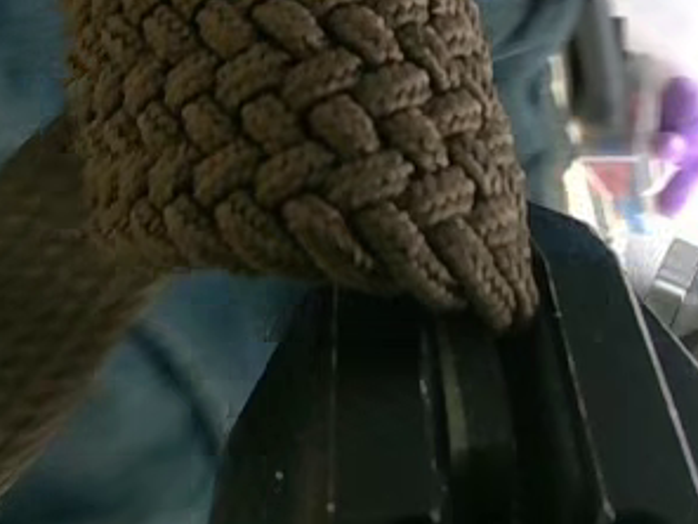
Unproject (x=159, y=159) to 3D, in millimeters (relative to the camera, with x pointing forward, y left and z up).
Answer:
(72, 15, 8)

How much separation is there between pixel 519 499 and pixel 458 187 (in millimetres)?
23

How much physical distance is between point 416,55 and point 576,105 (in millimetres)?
325

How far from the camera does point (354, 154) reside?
0.07 meters

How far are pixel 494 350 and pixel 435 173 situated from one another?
0.045ft

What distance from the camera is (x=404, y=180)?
2.58 inches

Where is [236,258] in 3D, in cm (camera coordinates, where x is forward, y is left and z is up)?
(7.0, 0.8, 0.0)

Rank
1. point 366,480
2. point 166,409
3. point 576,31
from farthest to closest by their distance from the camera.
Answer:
1. point 576,31
2. point 166,409
3. point 366,480

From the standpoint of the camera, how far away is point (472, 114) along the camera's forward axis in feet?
0.23

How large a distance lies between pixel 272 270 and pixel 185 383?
12.2 centimetres

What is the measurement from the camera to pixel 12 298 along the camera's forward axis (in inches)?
4.05

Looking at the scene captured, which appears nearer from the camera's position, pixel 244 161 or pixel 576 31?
pixel 244 161

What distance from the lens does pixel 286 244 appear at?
6.7 cm

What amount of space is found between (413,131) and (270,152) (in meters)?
0.01

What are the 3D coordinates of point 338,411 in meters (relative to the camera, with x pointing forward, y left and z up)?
(0.063, 0.001, -0.010)

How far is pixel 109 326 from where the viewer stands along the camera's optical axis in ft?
0.36

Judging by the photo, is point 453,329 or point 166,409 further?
point 166,409

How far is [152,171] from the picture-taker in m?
0.07

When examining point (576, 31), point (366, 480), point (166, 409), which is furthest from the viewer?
point (576, 31)

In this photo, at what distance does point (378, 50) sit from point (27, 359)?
5.8 centimetres

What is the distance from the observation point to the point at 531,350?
6.8cm

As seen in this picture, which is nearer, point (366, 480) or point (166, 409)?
point (366, 480)

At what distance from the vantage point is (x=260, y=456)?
2.48 inches
